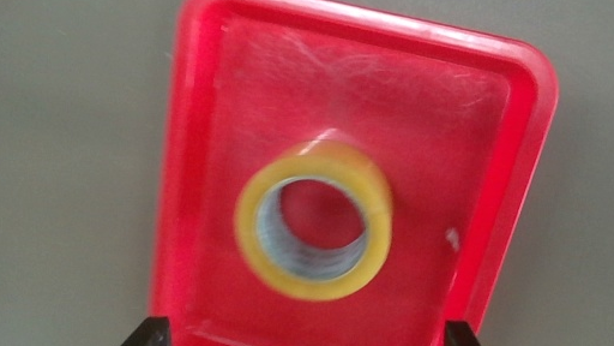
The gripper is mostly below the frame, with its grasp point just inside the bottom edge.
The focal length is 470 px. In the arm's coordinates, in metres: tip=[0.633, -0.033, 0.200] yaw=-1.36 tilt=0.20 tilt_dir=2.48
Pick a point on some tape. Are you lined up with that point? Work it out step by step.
Tape: at (312, 220)
Going straight down, the gripper lands at: (359, 193)
Gap right in the picture ~ -0.045 m
Gap up in the picture ~ -0.042 m
Picture right, in the arm's axes = (cos(yaw), sin(yaw)) = (cos(-1.36), sin(-1.36)) = (0.209, -0.978)
Picture up, in the arm's axes = (-sin(yaw), cos(yaw)) = (0.978, 0.209)
Move = gap right * picture right + gap up * picture up = -0.045 * (0.209, -0.978) + (-0.042) * (0.978, 0.209) = (-0.050, 0.035) m
Goal = tip + move = (0.633, -0.033) + (-0.050, 0.035) = (0.583, 0.002) m
Distance to move = sqrt((-0.050)**2 + 0.035**2) = 0.061 m
Lined up (within 0.02 m)? 0.061 >= 0.02, so no
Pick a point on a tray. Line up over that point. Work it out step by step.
Tray: at (212, 40)
Going straight down, the gripper lands at: (359, 193)
Gap right in the picture ~ -0.113 m
Gap up in the picture ~ 0.103 m
Picture right, in the arm's axes = (cos(yaw), sin(yaw)) = (cos(-1.36), sin(-1.36)) = (0.209, -0.978)
Picture up, in the arm's axes = (-sin(yaw), cos(yaw)) = (0.978, 0.209)
Move = gap right * picture right + gap up * picture up = -0.113 * (0.209, -0.978) + 0.103 * (0.978, 0.209) = (0.077, 0.132) m
Goal = tip + move = (0.633, -0.033) + (0.077, 0.132) = (0.710, 0.099) m
Distance to move = sqrt(0.077**2 + 0.132**2) = 0.153 m
Already lined up (within 0.02 m)? 0.153 >= 0.02, so no
